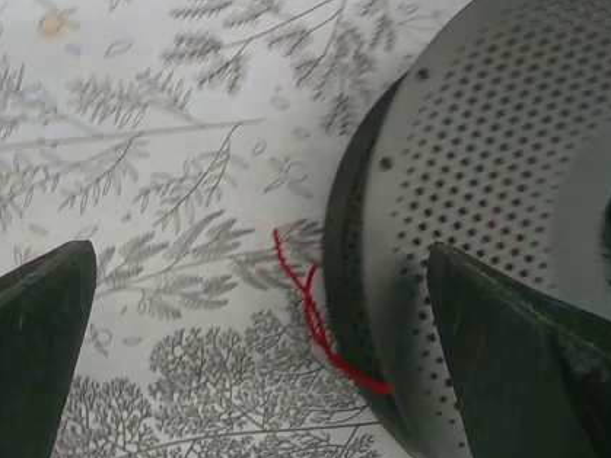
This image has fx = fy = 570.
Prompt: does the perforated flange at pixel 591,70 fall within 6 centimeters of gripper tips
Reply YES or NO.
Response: NO.

